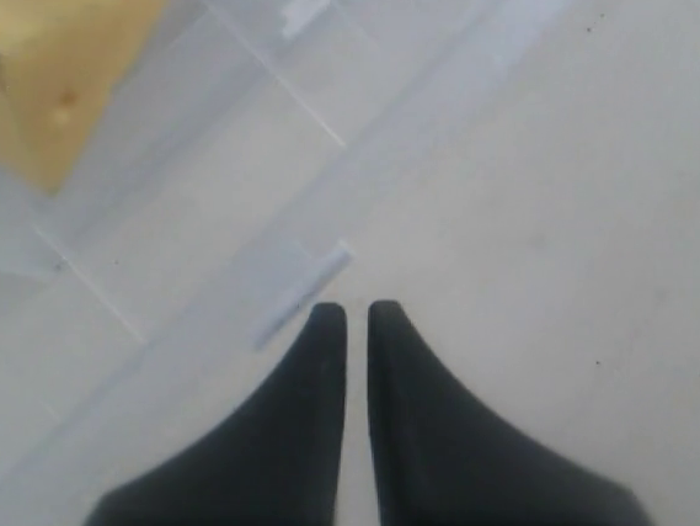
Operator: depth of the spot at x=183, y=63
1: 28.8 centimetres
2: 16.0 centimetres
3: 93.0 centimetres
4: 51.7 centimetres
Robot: 1
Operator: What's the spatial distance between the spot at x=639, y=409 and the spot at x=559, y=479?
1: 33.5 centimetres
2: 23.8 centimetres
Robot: 2
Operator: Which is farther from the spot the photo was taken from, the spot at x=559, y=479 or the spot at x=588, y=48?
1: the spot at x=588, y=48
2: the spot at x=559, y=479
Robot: 1
